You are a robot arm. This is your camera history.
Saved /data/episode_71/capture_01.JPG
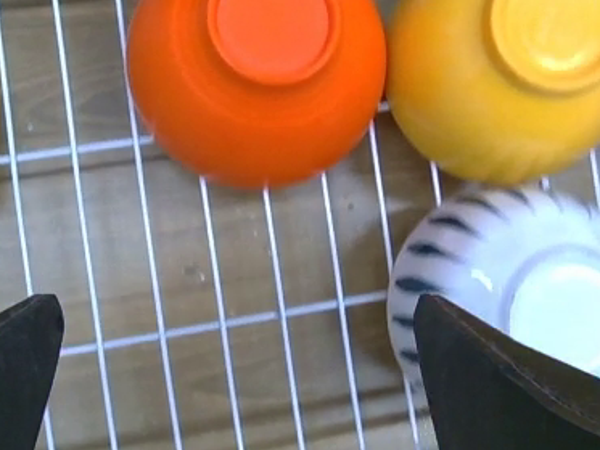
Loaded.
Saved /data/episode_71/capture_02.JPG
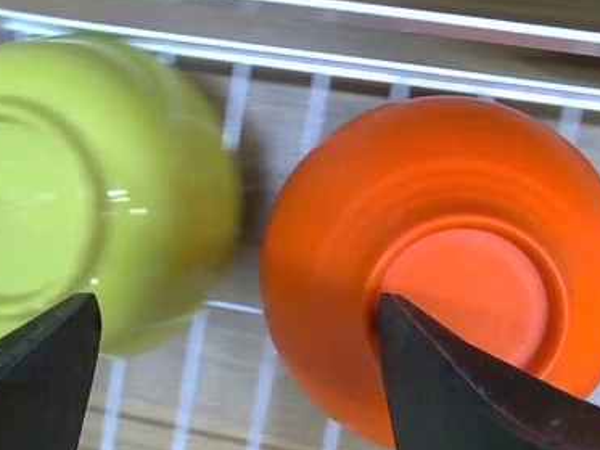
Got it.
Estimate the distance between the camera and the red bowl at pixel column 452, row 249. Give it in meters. ~0.145 m.
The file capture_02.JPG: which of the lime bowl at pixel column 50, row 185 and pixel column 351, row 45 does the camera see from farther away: Pixel column 351, row 45.
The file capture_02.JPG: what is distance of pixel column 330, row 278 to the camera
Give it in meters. ~0.155 m.
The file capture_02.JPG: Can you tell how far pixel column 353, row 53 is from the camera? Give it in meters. ~0.246 m.
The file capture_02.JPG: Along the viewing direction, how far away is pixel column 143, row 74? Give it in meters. ~0.186 m.
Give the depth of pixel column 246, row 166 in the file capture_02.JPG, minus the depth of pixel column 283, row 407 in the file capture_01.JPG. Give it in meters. -0.066 m.
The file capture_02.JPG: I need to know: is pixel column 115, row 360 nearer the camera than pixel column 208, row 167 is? No.
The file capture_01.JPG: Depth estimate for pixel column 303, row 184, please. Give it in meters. ~0.327 m.
